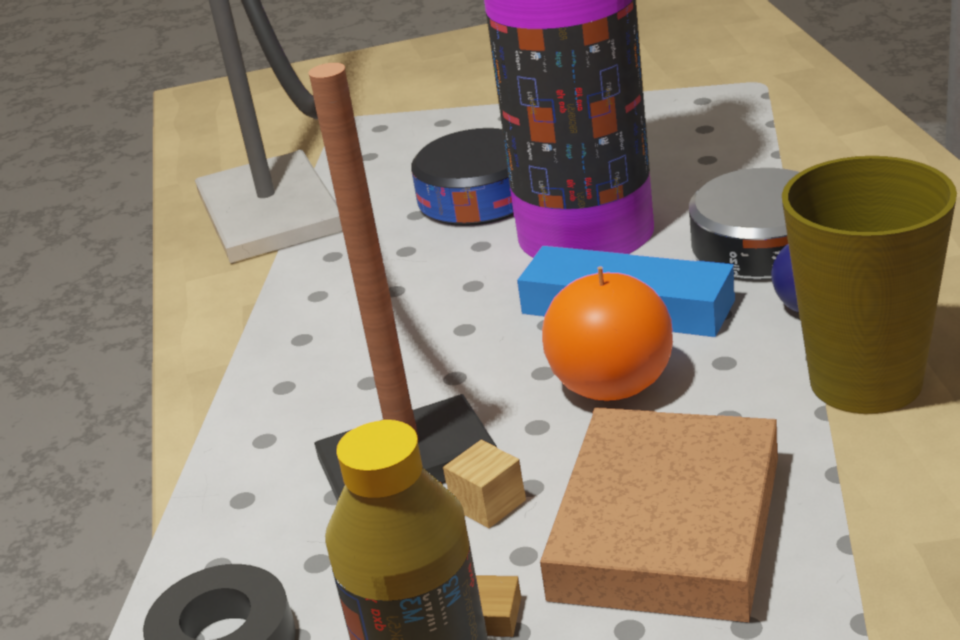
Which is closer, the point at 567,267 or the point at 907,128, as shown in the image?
the point at 567,267

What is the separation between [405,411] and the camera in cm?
69.6

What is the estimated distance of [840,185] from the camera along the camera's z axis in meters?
0.706

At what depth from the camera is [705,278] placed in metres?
0.789

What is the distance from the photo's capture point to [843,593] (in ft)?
1.976

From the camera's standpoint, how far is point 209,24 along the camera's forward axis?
322.1cm

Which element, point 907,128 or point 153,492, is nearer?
point 153,492

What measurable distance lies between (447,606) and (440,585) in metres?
0.012

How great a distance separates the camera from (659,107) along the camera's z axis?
1048 mm

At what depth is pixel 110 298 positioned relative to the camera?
7.157 feet

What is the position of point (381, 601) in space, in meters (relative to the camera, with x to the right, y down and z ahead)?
(-0.037, 0.105, 0.525)

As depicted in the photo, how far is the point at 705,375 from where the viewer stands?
2.464 feet

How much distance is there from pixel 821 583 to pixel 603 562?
96mm

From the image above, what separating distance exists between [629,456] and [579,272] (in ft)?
0.584

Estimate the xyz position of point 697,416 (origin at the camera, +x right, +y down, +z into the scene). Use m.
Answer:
(0.105, 0.047, 0.681)

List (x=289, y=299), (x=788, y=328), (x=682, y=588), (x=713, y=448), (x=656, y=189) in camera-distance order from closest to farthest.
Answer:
(x=682, y=588) < (x=713, y=448) < (x=788, y=328) < (x=289, y=299) < (x=656, y=189)

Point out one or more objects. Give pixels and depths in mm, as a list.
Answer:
- can (463, 178): 912 mm
- bottle (400, 543): 517 mm

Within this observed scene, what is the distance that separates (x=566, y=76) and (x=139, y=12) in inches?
109.17
